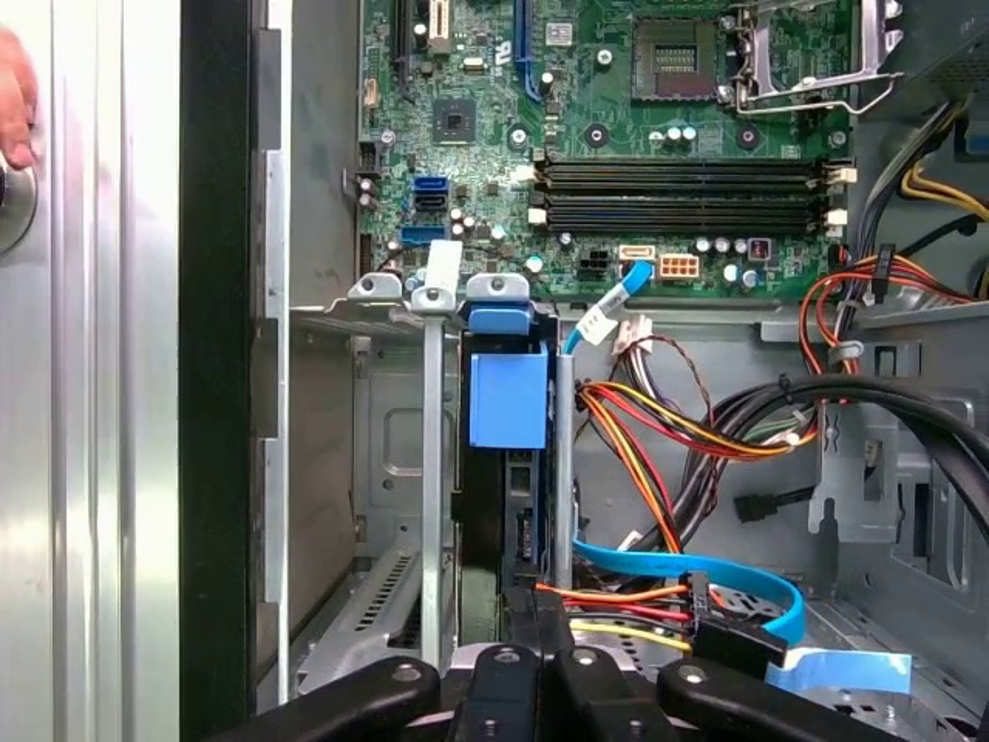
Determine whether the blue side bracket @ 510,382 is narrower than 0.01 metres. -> No.
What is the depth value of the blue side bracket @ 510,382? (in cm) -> Around 16.9 centimetres.
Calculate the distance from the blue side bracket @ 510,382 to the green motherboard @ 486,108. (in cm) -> My estimate is 19.3 centimetres.
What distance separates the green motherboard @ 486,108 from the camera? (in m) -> It's 0.306 metres away.
